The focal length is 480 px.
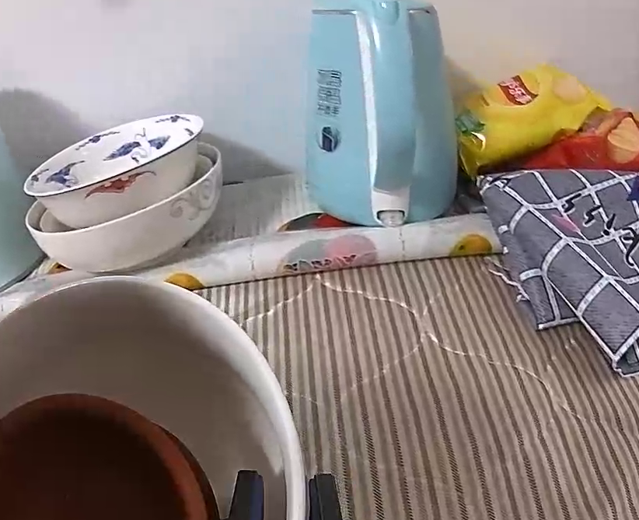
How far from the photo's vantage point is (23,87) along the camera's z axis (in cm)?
44.9

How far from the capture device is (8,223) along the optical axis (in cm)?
42.2

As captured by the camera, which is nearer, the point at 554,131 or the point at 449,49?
the point at 554,131

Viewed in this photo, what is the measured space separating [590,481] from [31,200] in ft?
1.855

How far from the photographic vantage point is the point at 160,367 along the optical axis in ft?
0.441

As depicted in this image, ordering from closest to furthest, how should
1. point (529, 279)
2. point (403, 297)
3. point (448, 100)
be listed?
point (529, 279)
point (403, 297)
point (448, 100)

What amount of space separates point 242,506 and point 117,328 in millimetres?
68

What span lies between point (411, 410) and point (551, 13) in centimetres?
49.1

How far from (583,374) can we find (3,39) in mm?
639

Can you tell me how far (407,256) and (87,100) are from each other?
1.258 feet

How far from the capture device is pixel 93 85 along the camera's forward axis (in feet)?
1.535

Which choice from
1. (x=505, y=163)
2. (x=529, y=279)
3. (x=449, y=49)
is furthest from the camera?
(x=449, y=49)

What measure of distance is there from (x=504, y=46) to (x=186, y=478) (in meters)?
0.559

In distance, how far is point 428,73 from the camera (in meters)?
0.373

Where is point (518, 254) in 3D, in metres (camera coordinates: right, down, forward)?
(0.154, -0.010, 0.353)

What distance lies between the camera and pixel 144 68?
1.538ft

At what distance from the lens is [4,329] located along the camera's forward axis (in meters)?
0.122

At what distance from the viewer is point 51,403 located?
0.108 m

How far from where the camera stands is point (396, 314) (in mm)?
360

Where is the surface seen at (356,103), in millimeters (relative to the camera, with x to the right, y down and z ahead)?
(31, -128, 377)

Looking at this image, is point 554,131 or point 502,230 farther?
point 554,131

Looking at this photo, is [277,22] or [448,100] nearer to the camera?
[448,100]

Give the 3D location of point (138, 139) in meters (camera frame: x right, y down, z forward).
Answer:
(-0.192, -0.139, 0.490)
